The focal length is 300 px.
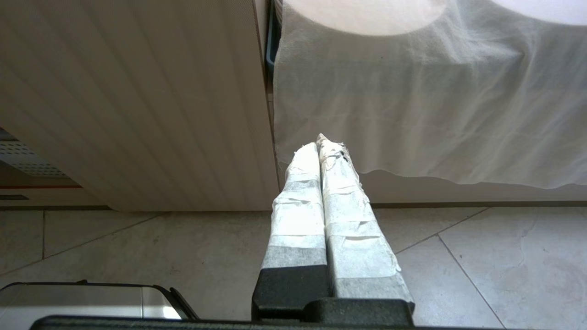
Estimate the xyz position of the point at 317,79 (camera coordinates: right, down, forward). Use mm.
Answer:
(31, -112, 376)

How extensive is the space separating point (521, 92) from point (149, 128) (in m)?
0.528

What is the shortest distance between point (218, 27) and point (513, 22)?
1.177 ft

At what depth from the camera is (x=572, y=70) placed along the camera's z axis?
1.213ft

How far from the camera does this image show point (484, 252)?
666mm

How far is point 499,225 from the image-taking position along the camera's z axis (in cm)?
69.9

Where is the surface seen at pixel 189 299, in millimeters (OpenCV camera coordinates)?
(-228, 290, 638)

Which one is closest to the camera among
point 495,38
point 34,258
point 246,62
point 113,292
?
point 246,62

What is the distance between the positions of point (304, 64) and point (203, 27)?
0.125 m

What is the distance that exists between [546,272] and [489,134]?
1.420ft

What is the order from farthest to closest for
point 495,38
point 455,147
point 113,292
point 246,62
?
point 455,147 → point 113,292 → point 495,38 → point 246,62

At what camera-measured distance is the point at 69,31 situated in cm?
30.2

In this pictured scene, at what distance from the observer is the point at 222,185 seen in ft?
1.953

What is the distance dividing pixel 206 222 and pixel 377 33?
58.2cm

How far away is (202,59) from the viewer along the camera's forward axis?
1.092ft

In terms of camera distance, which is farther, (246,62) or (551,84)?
(551,84)

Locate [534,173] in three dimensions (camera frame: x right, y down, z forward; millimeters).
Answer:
(457, 13, 544)

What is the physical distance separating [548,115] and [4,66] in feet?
2.357

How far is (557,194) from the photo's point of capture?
654 mm

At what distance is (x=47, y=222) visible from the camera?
74.3 centimetres

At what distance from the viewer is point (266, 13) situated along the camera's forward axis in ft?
1.188

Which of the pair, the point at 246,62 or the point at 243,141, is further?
the point at 243,141

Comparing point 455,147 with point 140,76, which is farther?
point 455,147
